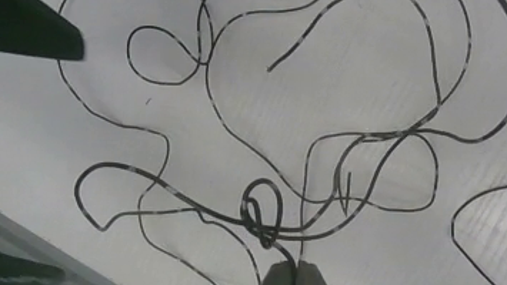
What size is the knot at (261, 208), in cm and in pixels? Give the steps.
Real span ~ 4.2 cm
Edges: (261, 178), (261, 244)
Apparent span = 244 - 178 = 66 px
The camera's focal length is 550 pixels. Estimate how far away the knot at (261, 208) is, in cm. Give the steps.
Distance = focal length * real span / apparent span = 550 * 4.2 / 66 = 35.0 cm
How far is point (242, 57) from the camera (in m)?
0.349
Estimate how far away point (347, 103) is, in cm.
33.9
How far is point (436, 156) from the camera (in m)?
0.332
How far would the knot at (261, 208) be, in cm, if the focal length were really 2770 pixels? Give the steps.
Distance = focal length * real span / apparent span = 2770 * 4.2 / 66 = 176.3 cm
